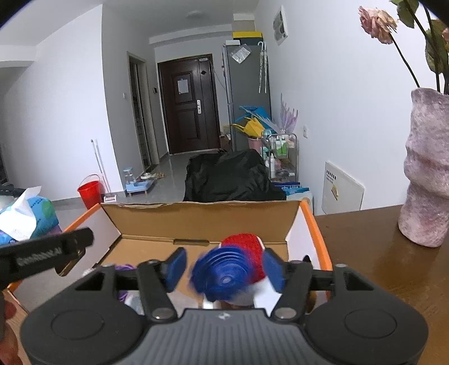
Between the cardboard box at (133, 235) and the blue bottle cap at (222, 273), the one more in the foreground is the blue bottle cap.
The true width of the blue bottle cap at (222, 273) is 4.2 centimetres.
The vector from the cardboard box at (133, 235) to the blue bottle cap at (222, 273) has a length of 25.7 centimetres.
